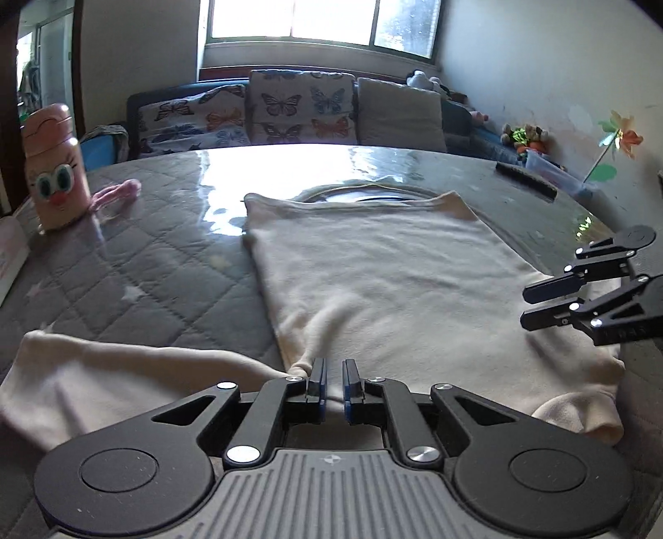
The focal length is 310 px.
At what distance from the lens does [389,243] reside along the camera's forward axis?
325 mm

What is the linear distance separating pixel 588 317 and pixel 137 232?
1.480ft

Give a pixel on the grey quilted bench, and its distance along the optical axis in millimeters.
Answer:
[136, 264], 272 millimeters

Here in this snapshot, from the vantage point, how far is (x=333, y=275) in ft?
0.897

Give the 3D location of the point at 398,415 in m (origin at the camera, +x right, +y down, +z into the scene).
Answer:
(0.017, 0.034, 0.077)

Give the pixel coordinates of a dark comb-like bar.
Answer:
(526, 180)

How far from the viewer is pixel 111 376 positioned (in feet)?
0.533

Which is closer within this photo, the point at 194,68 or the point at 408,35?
the point at 194,68

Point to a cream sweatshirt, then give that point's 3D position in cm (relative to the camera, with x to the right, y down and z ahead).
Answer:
(394,264), at (5.8, -2.4, 29.7)

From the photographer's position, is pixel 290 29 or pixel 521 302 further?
pixel 290 29

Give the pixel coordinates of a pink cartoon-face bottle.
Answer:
[54, 166]

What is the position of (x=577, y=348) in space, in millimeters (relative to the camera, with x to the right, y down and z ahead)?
(227, 55, 217)

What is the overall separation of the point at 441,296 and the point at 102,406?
283mm

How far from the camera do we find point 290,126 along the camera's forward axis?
1.580 m

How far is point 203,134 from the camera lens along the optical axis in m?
1.425

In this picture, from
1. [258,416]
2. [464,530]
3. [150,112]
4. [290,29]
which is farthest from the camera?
[290,29]

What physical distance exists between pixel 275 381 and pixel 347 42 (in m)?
3.066

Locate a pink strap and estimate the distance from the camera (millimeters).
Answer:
(117, 193), 373 millimeters

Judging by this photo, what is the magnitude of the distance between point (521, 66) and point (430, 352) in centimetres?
228.1

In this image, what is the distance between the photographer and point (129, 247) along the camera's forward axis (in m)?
0.293

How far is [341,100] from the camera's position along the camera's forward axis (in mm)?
1620

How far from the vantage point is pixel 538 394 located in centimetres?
18.8
